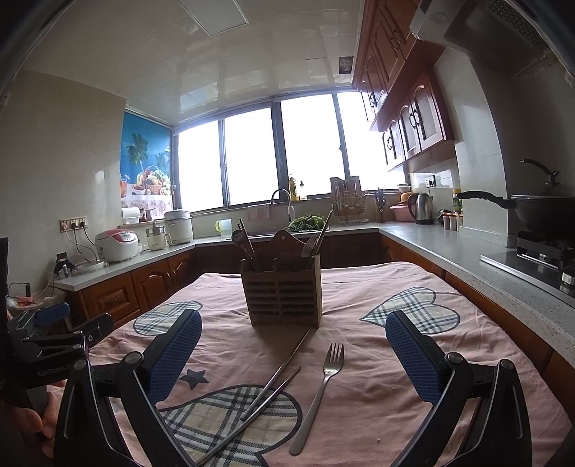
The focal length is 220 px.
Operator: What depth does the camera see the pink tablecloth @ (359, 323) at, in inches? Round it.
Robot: 15 inches.
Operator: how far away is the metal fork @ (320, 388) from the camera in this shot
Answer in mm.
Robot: 235 millimeters.
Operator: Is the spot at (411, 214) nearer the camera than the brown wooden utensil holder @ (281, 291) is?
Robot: Nope.
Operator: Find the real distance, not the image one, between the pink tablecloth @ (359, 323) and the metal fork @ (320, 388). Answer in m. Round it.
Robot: 0.18 meters.
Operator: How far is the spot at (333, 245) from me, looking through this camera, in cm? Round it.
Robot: 150 centimeters.
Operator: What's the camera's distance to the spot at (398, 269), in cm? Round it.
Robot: 64 centimeters.
